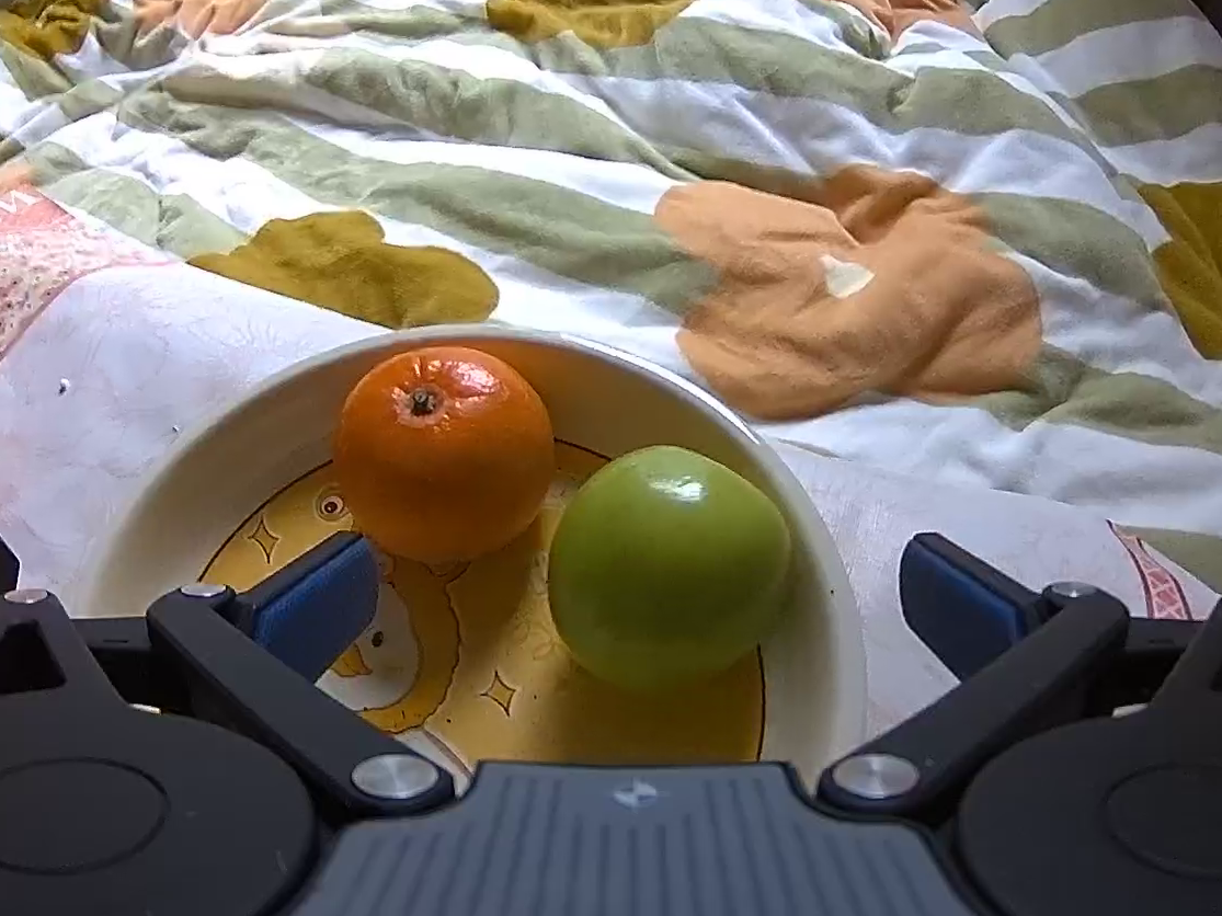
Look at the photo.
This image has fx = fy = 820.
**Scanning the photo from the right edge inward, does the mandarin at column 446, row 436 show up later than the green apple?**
Yes

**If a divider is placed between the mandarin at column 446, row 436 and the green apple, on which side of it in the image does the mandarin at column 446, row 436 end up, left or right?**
Left

